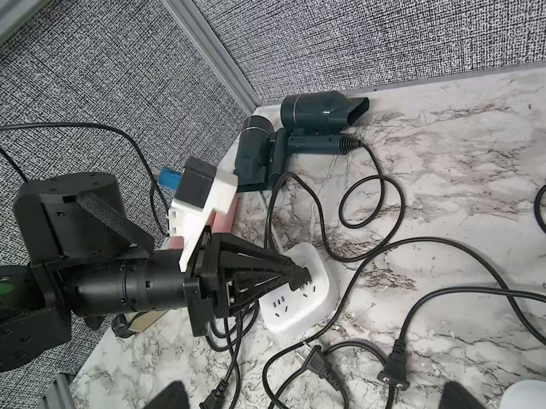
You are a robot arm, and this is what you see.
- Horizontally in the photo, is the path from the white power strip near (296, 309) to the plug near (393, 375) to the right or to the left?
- right
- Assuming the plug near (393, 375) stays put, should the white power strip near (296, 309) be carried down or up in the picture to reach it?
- down
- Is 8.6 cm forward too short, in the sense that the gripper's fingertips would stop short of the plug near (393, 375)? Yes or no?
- yes
